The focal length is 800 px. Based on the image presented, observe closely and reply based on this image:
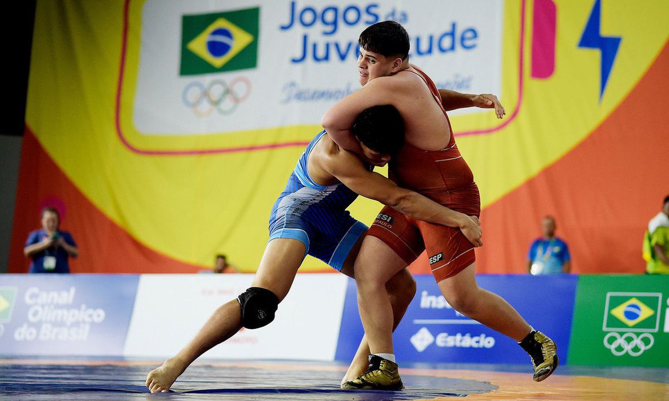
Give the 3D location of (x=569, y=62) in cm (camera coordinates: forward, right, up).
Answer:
(923, 271, 160)

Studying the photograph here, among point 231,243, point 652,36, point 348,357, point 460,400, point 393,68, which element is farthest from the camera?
point 231,243

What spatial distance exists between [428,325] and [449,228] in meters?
3.17

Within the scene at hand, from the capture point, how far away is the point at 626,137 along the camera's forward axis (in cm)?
898

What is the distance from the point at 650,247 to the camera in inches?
320

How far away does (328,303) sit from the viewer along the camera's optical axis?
6.74m

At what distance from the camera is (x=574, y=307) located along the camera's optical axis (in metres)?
6.03

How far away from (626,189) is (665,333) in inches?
140

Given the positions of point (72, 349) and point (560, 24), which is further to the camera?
point (560, 24)

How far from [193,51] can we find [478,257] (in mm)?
5066

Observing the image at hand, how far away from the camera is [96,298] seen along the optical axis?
24.7ft

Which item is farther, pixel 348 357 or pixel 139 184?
pixel 139 184

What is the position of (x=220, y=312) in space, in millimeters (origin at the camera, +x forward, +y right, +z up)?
(3230, -461, -452)

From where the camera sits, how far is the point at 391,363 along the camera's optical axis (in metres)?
3.37

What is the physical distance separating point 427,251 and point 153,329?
437 centimetres

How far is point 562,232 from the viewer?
30.2ft

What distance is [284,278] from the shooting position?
3.28 meters

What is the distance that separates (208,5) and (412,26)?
3184mm

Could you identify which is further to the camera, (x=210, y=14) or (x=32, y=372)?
(x=210, y=14)

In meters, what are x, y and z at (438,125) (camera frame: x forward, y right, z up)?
(3.30, 0.43, 0.31)

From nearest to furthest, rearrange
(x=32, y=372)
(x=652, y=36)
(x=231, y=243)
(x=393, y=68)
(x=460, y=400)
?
(x=460, y=400)
(x=393, y=68)
(x=32, y=372)
(x=652, y=36)
(x=231, y=243)

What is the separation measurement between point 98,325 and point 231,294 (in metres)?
1.38

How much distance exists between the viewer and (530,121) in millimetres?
9398
